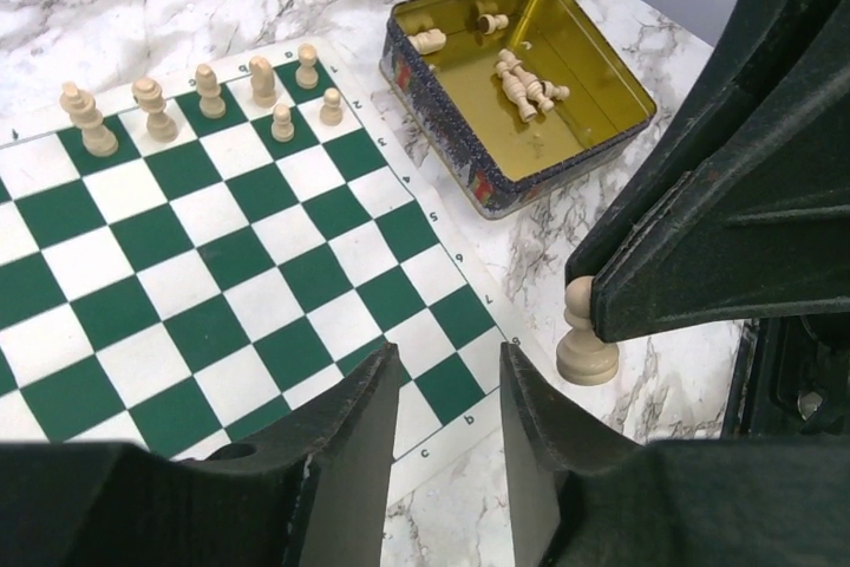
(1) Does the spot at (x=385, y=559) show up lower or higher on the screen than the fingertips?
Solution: lower
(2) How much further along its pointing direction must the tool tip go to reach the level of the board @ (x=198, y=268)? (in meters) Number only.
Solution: 0.138
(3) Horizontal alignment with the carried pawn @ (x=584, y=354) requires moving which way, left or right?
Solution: right
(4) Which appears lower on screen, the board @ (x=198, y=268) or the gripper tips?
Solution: the gripper tips
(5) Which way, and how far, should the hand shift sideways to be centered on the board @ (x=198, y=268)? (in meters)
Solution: 0.166 left
